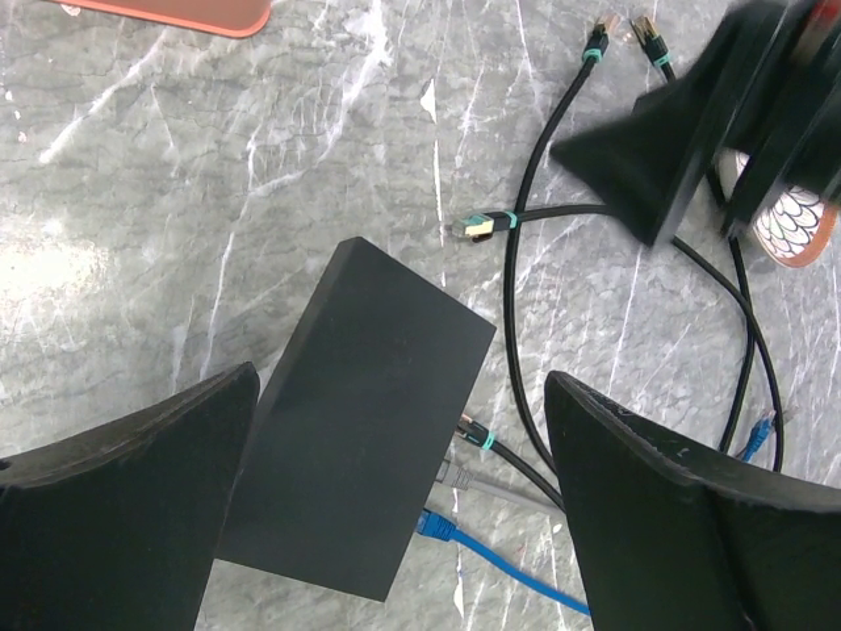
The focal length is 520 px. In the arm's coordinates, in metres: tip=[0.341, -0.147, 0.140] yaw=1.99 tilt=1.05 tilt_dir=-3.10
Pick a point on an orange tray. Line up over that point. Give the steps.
Orange tray: pixel (231, 19)
Going straight down, the gripper lands at: (286, 367)
Error right in the picture ≈ -0.028 m
Error up in the picture ≈ 0.163 m
Picture right, in the arm's axes = (cos(yaw), sin(yaw)) = (cos(1.99), sin(1.99)) = (-0.407, 0.913)
Picture up, in the arm's axes = (-sin(yaw), cos(yaw)) = (-0.913, -0.407)
Move = error right × picture right + error up × picture up = -0.028 × (-0.407, 0.913) + 0.163 × (-0.913, -0.407) = (-0.137, -0.092) m
New position = tip + move = (0.341, -0.147) + (-0.137, -0.092) = (0.204, -0.239) m
Distance to move = √((-0.137)² + (-0.092)²) = 0.165 m
Lined up before the move (within 0.02 m)? 0.165 ≥ 0.02, so no
